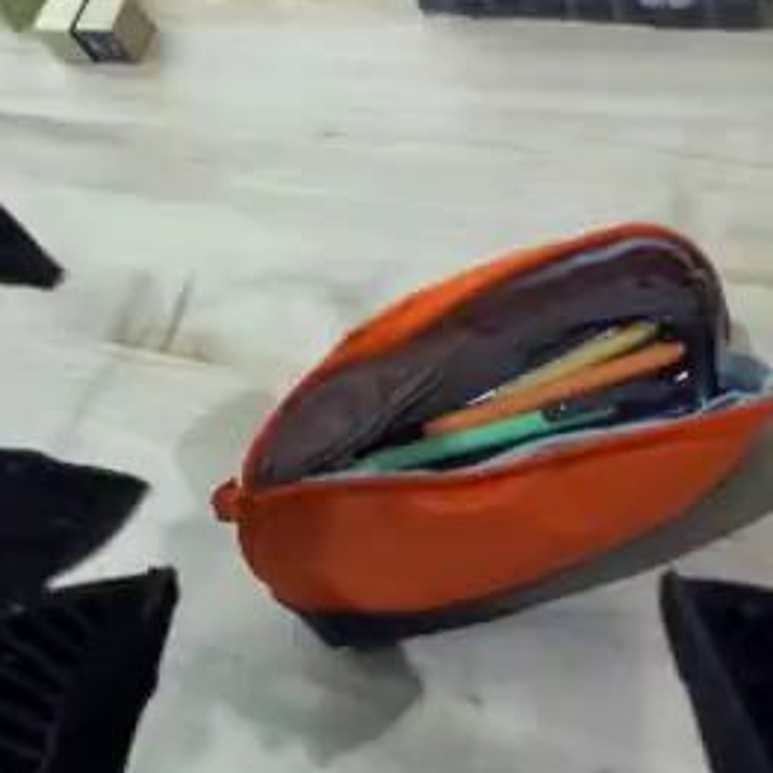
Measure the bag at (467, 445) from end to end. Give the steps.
Actual size ≈ 21.7 cm
Opposite edges: (248, 561), (723, 311)
Size in the image = √((723 - 248)² + (561 - 311)²) = 537 px
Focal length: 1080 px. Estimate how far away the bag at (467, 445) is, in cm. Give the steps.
Distance from the camera = focal length · actual size / size in the image = 1080 · 21.7 / 537 = 43.6 cm
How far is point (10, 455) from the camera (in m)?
0.299
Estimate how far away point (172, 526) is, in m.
0.545
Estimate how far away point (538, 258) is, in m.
0.404
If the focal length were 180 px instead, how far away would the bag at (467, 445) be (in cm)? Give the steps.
Distance from the camera = focal length · actual size / size in the image = 180 · 21.7 / 537 = 7.3 cm
